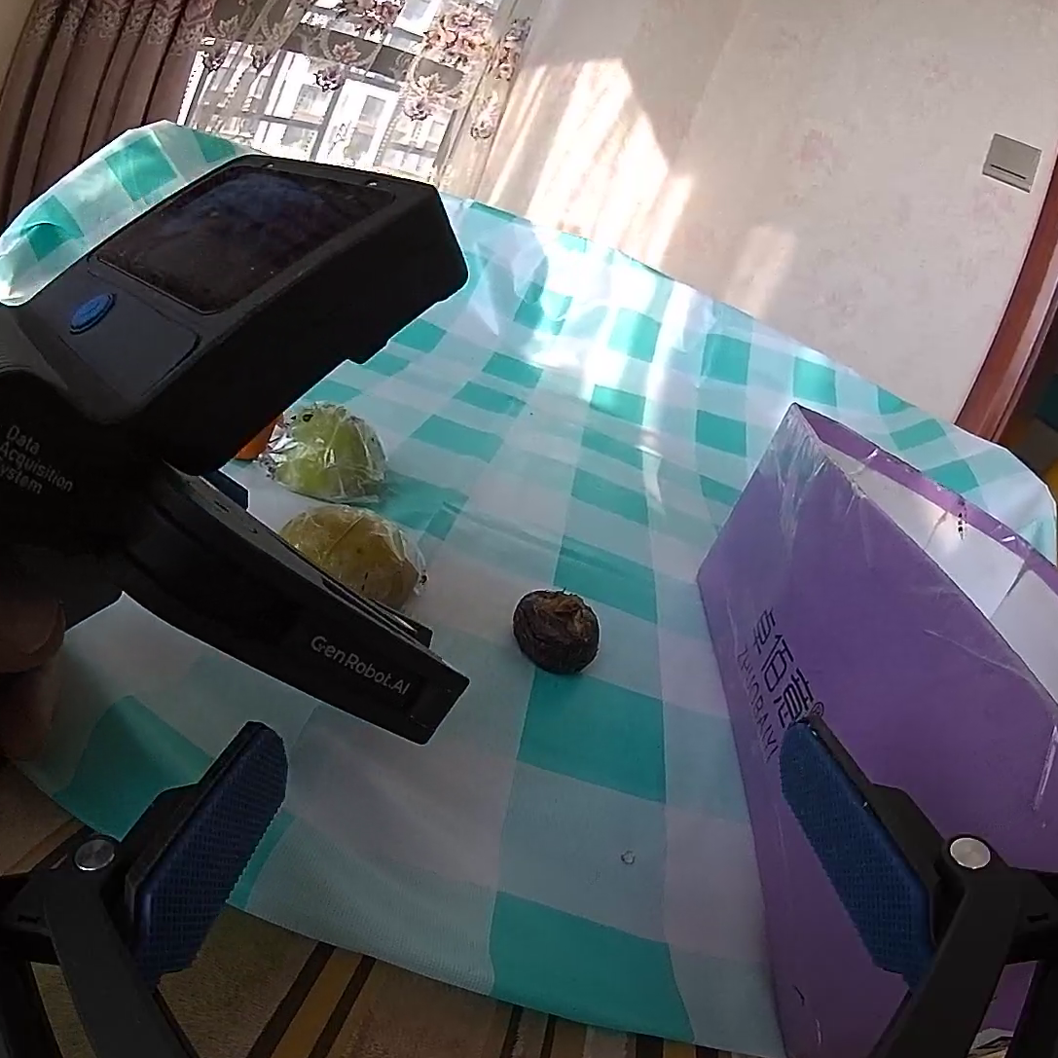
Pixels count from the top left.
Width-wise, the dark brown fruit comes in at 3.4 cm.
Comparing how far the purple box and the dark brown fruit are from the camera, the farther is the dark brown fruit.
